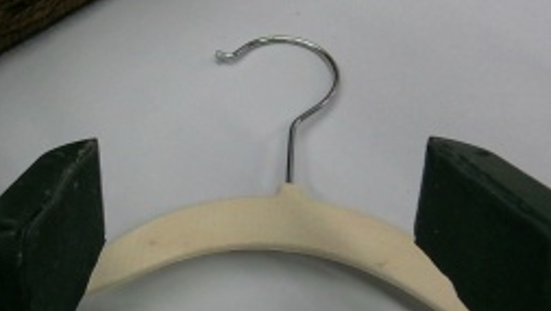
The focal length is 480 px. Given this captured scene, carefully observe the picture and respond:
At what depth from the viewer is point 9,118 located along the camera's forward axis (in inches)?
7.39

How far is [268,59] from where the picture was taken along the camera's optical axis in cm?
20.2

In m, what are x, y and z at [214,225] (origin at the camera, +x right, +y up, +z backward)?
(-0.021, -0.023, -0.159)

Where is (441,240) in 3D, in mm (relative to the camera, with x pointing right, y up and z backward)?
(32, -16, -97)

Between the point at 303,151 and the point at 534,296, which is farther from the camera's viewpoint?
the point at 303,151

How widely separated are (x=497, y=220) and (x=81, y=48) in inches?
7.36

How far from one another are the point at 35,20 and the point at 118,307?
13.3 cm

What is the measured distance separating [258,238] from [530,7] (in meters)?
0.16

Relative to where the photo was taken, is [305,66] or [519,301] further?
[305,66]

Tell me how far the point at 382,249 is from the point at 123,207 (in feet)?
0.29

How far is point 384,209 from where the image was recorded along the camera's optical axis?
6.55 inches

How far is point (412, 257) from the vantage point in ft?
0.47

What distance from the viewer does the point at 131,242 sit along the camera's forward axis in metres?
0.15

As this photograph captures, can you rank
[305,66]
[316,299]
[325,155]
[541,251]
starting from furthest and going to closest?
[305,66] > [325,155] > [316,299] > [541,251]

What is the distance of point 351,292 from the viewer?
150 millimetres

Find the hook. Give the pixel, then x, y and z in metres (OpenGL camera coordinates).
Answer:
(336, 75), at (0.024, 0.033, -0.196)

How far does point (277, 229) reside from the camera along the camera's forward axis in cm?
15.6

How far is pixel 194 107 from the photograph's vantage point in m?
0.19
